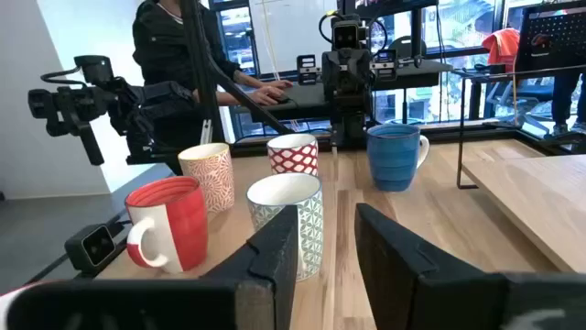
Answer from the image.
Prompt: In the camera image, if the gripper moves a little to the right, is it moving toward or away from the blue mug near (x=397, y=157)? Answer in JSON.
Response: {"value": "toward"}

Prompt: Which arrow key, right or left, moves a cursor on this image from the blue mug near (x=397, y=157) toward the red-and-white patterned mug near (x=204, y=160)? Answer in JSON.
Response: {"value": "left"}

